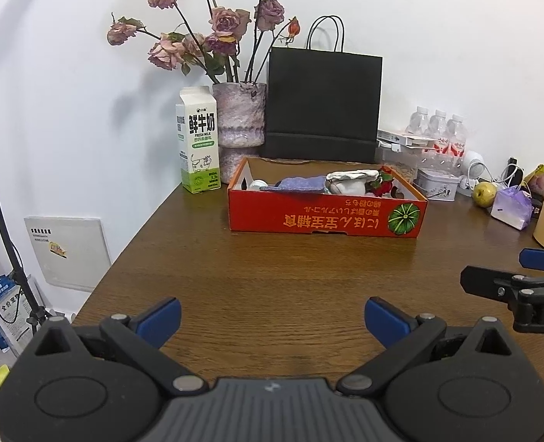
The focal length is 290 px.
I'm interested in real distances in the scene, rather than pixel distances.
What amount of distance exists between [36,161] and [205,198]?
71.6 centimetres

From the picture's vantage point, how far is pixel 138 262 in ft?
1.206

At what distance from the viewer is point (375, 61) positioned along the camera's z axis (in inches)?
20.51

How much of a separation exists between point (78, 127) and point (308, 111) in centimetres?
67.8

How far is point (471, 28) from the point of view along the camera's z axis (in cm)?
53.7

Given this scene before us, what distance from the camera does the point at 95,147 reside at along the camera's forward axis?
2.387ft

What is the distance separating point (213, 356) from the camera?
23.6 centimetres

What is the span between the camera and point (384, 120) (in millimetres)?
690

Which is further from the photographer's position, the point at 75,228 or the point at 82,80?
the point at 75,228

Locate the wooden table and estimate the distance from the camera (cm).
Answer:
(275, 276), 35.0 cm

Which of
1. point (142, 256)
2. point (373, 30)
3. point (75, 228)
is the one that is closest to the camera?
point (142, 256)

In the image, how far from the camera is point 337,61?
539 millimetres

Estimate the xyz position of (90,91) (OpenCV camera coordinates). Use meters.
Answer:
(-0.529, -0.380, 0.655)

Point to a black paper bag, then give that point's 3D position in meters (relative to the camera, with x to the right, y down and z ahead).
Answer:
(323,107), at (0.111, -0.247, 0.582)

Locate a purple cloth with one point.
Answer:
[298,184]

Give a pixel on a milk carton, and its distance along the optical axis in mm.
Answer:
(198, 145), 571 mm

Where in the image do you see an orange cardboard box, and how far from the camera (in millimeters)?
(325, 218), 436 millimeters

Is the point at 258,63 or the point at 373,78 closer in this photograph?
the point at 373,78

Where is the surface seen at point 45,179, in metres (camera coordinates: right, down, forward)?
(-0.790, -0.149, 0.767)

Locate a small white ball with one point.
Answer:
(258,184)

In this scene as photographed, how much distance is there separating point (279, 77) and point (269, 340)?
0.519 meters

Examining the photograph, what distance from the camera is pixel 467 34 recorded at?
55.0 cm

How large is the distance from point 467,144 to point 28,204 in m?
1.527
